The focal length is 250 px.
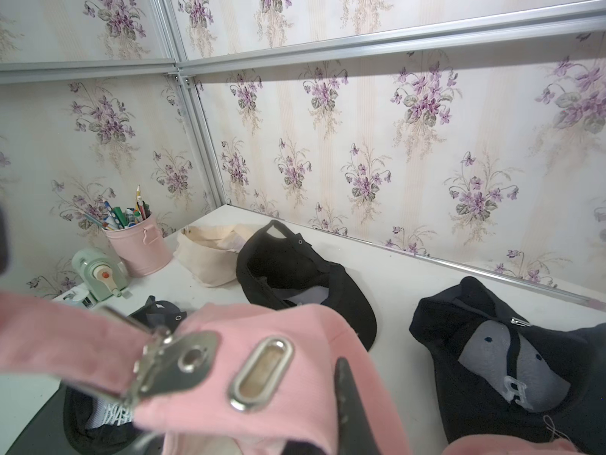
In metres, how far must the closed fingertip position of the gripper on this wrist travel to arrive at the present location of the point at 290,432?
0.034

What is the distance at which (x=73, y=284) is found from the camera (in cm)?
67.8

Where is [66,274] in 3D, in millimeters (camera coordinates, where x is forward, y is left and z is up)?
(665, 558, -104)

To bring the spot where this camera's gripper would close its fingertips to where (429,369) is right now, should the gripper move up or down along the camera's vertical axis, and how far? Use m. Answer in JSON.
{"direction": "down", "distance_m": 0.136}

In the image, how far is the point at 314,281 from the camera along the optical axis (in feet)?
1.618

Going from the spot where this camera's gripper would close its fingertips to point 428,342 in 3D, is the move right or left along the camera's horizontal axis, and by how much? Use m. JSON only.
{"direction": "right", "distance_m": 0.162}

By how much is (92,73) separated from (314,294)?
0.651m

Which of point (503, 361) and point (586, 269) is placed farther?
point (586, 269)

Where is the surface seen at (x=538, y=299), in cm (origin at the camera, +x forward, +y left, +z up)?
(40.8, -41.2, -11.8)

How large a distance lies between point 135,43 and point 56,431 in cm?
73.3

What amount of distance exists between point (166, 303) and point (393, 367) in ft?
1.248

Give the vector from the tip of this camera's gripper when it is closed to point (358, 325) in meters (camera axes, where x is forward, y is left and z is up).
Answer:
(0.306, -0.080, -0.096)

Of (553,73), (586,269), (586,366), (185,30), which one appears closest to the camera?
(586,366)

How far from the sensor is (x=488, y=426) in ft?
0.853

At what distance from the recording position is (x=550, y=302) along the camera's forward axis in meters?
0.398

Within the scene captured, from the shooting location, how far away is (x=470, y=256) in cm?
51.7

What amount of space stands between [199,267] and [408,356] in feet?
1.254

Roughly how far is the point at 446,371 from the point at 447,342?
0.215ft

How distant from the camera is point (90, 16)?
1.951 ft

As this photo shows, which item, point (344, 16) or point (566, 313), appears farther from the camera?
point (344, 16)

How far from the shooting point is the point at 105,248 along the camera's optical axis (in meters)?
0.714

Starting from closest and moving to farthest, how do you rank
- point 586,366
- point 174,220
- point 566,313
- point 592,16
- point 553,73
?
point 586,366, point 592,16, point 553,73, point 566,313, point 174,220

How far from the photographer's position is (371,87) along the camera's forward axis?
496 mm

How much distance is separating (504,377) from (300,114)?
0.596m

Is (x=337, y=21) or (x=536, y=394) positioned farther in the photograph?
(x=337, y=21)

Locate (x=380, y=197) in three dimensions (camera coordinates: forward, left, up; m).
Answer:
(0.584, -0.184, 0.065)

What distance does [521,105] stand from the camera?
0.372 meters
